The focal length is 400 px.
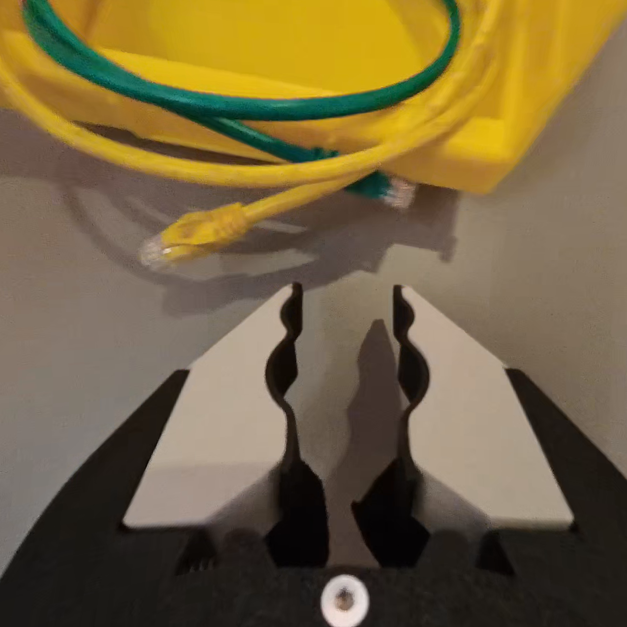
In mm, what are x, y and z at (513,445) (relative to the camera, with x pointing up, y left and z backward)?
(-25, -38, -70)

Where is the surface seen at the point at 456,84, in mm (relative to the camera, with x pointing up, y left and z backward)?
(75, -48, -129)

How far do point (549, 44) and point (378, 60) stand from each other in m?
0.096

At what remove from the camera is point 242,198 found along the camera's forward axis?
0.619 feet

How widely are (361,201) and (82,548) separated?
16.2cm

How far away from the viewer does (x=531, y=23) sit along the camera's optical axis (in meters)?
0.130

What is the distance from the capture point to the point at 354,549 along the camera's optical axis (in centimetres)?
16.0

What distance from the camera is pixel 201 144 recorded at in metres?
0.166

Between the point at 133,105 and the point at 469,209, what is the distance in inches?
5.64

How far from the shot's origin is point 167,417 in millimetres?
84

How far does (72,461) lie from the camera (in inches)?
6.82

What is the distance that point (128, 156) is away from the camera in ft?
0.410

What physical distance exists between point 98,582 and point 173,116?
146 mm

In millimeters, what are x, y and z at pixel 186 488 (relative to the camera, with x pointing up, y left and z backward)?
(-30, 21, -69)

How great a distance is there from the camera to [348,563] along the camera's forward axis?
0.159 metres

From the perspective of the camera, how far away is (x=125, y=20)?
0.202 metres

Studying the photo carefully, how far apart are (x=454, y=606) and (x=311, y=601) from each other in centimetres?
1.8

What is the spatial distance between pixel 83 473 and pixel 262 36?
0.204 metres
